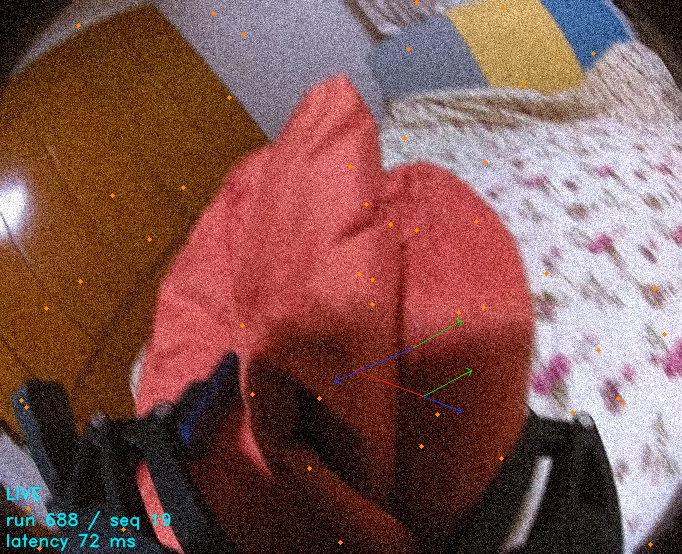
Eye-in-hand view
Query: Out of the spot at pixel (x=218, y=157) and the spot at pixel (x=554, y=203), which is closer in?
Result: The spot at pixel (x=554, y=203), by the look of it.
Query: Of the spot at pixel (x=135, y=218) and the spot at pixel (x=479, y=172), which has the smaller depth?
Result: That's the spot at pixel (x=479, y=172).
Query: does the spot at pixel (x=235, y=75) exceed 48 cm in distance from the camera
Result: Yes.
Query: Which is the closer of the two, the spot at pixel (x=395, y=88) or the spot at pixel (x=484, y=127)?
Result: The spot at pixel (x=484, y=127) is in front.
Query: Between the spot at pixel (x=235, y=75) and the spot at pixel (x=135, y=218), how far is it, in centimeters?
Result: My estimate is 110.8 cm.
